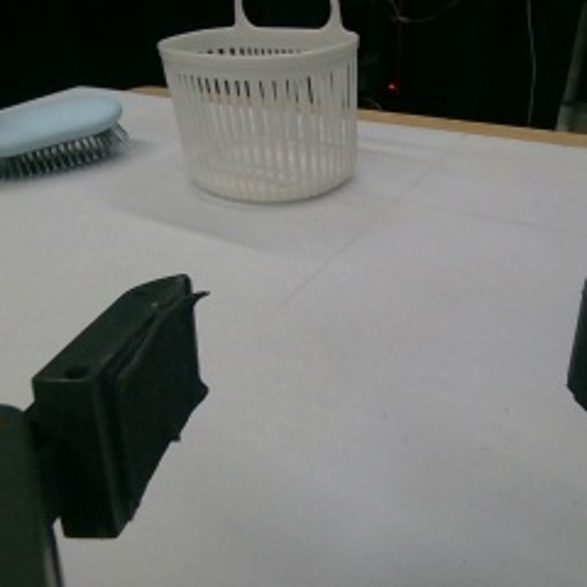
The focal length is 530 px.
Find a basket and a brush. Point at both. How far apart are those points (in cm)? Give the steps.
Basket: pixel (260, 81), depth ~ 30.3 cm
Brush: pixel (55, 135), depth ~ 40.4 cm
Gap in the image plane ~ 17.3 cm
Depth gap = 40.4 - 30.3 = 10.1 cm
Total distance = sqrt(gap in the image plane**2 + depth gap**2) = sqrt(17.3**2 + 10.1**2) = 20.0 cm
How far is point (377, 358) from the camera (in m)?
0.226
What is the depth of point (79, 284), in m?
0.285
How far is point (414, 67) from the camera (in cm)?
183.9
